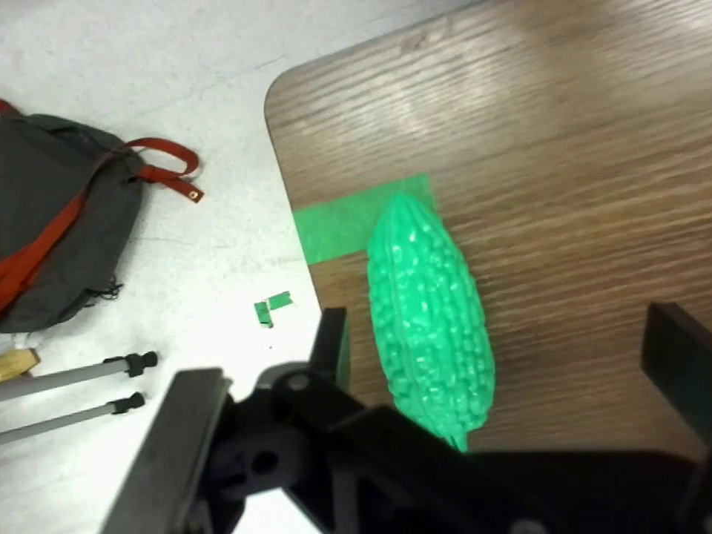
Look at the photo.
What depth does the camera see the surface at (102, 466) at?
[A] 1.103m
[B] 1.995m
A
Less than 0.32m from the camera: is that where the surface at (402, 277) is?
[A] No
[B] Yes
B
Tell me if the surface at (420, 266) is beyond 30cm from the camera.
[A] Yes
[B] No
B
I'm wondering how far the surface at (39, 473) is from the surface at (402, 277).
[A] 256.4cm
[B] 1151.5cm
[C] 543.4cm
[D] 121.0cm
D
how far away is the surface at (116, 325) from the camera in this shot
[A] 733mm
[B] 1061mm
B
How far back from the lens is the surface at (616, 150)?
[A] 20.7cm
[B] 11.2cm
A
